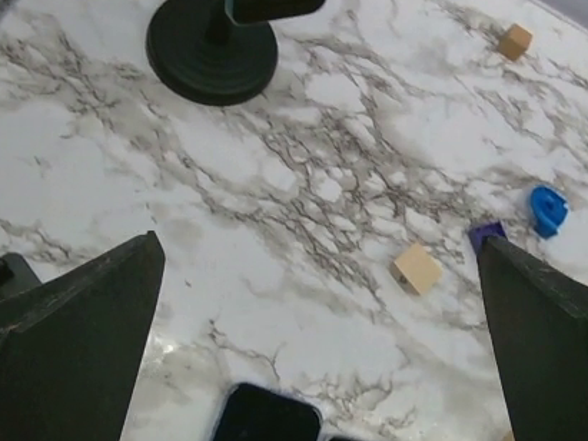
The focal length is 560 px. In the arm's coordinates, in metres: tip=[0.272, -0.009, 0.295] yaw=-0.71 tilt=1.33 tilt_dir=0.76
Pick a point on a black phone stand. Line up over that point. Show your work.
Black phone stand: at (216, 62)
Going straight down, the gripper lands at: (191, 367)
Gap right in the picture ≈ -0.007 m, after correcting for the viewing angle (in raw pixels, the point is right of the landing spot)
Gap up in the picture ≈ 0.242 m
Picture right, in the arm's axes = (cos(yaw), sin(yaw)) = (cos(-0.71), sin(-0.71)) = (0.758, -0.652)
Picture up, in the arm's axes = (-sin(yaw), cos(yaw)) = (0.652, 0.758)
Move = gap right * picture right + gap up * picture up = -0.007 * (0.758, -0.652) + 0.242 * (0.652, 0.758) = (0.152, 0.188) m
Target = tip + move = (0.272, -0.009) + (0.152, 0.188) = (0.424, 0.179) m
Length of the move = sqrt(0.152^2 + 0.188^2) = 0.242 m
Already lined up (within 0.02 m)? 0.242 >= 0.02, so no
